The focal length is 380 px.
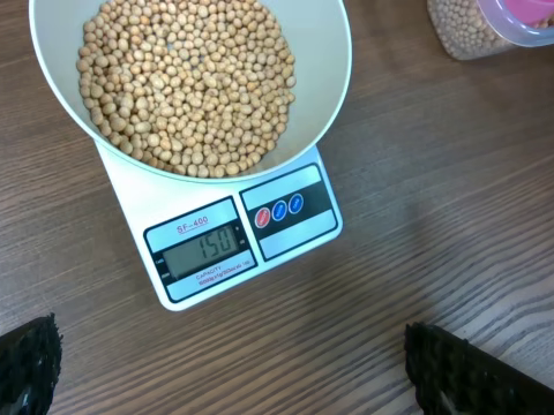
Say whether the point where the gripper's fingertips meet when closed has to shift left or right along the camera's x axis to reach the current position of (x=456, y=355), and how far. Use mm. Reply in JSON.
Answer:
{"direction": "right", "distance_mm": 48}

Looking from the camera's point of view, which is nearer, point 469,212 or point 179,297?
point 179,297

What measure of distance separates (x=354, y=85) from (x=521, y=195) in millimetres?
202

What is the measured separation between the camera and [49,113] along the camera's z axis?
25.2 centimetres

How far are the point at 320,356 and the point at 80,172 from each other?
0.751ft

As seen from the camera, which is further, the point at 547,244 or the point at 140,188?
the point at 547,244

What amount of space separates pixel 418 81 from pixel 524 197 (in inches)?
6.22

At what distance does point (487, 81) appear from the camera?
39.4cm

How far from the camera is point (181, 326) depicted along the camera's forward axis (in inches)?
10.46

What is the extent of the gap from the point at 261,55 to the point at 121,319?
205mm

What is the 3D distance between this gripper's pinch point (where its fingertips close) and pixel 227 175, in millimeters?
136

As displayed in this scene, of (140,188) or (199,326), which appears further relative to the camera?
(199,326)

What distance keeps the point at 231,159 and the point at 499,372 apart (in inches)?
6.99

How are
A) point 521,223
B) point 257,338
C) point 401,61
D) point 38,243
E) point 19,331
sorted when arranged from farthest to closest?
point 521,223, point 401,61, point 257,338, point 38,243, point 19,331

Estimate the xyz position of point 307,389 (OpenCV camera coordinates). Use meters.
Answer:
(0.023, 0.141, 0.292)

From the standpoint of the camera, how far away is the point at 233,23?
25.2 cm

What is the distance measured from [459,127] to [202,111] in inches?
10.36

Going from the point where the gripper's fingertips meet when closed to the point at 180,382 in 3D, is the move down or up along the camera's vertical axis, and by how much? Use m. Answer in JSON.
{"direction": "down", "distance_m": 0.091}

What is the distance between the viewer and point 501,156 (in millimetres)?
388

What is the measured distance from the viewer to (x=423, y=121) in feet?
1.183

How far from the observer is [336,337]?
305mm

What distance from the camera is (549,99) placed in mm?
420

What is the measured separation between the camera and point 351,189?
326 millimetres

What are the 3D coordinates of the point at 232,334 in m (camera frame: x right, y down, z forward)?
(-0.034, 0.095, 0.278)

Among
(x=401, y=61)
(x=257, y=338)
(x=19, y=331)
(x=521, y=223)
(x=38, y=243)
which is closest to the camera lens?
(x=19, y=331)

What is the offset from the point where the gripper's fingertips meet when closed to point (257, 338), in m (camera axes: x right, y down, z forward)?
(-0.005, 0.065, 0.189)

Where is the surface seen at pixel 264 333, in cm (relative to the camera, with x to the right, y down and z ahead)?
(-1.0, 9.6, 28.6)
